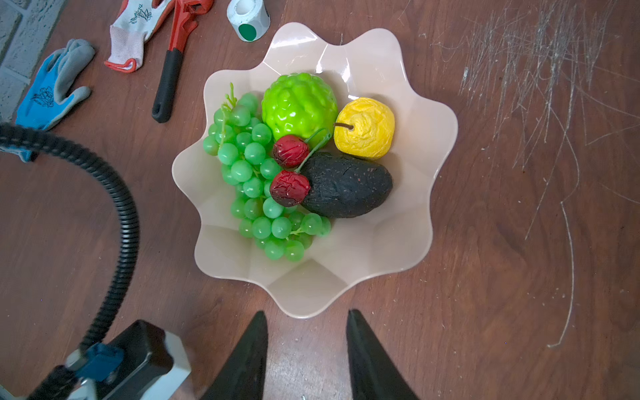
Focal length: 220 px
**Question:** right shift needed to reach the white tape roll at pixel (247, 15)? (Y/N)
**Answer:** N

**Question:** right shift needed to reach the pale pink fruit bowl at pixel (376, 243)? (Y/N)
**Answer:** Y

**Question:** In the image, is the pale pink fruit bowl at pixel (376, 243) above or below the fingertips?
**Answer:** above

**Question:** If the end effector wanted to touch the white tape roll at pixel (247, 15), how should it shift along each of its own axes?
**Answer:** 76 millimetres to the left, then 153 millimetres up, then 308 millimetres forward

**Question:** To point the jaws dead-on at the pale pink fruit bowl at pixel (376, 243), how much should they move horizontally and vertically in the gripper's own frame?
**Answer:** 60 millimetres to the right, then 32 millimetres down

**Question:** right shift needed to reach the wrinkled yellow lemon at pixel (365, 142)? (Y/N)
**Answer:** Y

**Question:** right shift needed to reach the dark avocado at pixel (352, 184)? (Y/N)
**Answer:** Y

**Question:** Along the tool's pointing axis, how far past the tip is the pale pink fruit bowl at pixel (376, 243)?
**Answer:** 90 millimetres

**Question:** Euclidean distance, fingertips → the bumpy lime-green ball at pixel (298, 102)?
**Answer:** 158 millimetres

